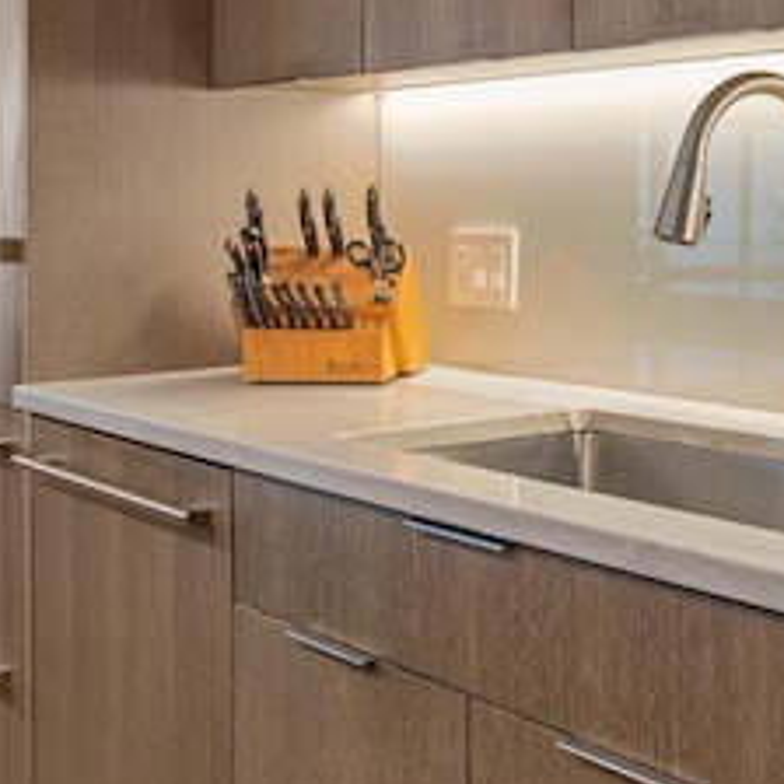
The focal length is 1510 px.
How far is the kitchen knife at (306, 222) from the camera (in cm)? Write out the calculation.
Opposite edges: (301, 187), (314, 257)
Real size across the view ≈ 11.0 cm
Apparent size = sqrt((314 - 301)^2 + (257 - 187)^2) = 71 px
Depth = focal length * real size / apparent size = 1510 * 11.0 / 71 = 233.9 cm
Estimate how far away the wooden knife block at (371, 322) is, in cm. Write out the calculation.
Opposite edges: (236, 316), (425, 317)
Real size across the view ≈ 27.7 cm
Apparent size = sqrt((425 - 236)^2 + (317 - 316)^2) = 189 px
Depth = focal length * real size / apparent size = 1510 * 27.7 / 189 = 221.3 cm
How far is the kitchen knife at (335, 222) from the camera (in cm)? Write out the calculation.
Opposite edges: (326, 188), (340, 256)
Real size across the view ≈ 10.7 cm
Apparent size = sqrt((340 - 326)^2 + (256 - 188)^2) = 69 px
Depth = focal length * real size / apparent size = 1510 * 10.7 / 69 = 234.2 cm
